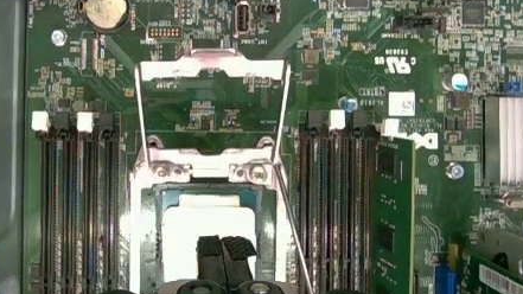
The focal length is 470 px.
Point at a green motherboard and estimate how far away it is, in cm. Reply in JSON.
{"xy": [394, 61], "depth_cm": 23.1}
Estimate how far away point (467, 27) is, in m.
0.23
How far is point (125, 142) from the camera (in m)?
0.23
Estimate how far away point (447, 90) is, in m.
0.23
